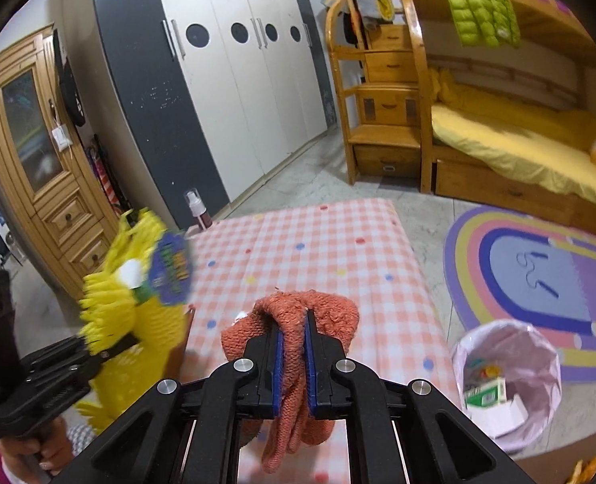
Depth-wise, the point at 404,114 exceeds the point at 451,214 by 249 mm.
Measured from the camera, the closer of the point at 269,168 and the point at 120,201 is the point at 120,201.
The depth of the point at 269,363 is 75 mm.
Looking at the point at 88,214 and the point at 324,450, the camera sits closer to the point at 324,450.
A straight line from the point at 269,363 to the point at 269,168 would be 1750 mm long.
